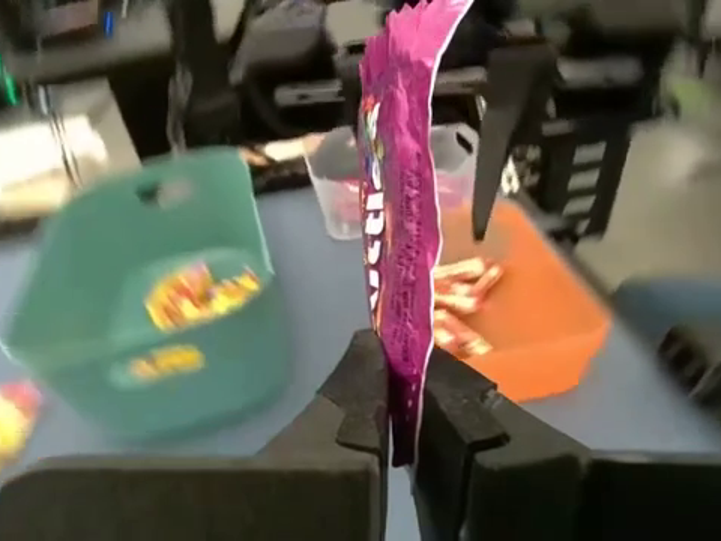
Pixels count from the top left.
From the camera, how far is the point at [244, 368]?
Answer: about 34.1 cm
Please tell me the depth of the point at [245, 383] as seen from the camera.
Answer: about 35.3 cm
camera-to-point at [241, 235] minus camera-to-point at [143, 367]?
Answer: about 23.4 cm
In this photo, does the point at [117, 191] lie less than 30 cm from the point the shot was taken from? True or false?
Answer: false
